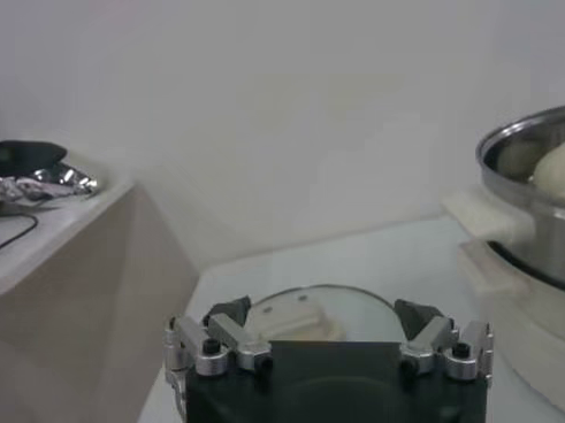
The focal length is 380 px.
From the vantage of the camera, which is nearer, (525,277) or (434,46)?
(525,277)

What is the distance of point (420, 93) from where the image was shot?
596 mm

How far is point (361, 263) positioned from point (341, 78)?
11.76 inches

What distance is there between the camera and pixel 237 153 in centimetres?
65.9

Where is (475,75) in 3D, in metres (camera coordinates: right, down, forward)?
(0.307, -0.216, 0.577)

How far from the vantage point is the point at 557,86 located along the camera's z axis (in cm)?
57.4

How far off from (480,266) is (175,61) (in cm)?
52.1

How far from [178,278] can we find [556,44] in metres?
0.775

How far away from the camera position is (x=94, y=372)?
35.12 inches

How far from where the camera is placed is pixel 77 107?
2.104 feet

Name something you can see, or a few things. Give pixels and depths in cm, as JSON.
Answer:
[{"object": "cover", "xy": [315, 312], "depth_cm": 45.2}]

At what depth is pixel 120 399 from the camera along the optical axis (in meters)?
0.927

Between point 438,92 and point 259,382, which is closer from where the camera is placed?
point 259,382

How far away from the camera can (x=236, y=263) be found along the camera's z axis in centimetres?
72.2

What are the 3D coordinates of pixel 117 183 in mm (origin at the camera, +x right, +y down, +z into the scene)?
(-279, -48, 666)

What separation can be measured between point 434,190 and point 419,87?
184 mm

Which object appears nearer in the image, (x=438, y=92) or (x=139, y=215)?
(x=438, y=92)

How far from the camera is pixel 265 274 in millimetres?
665
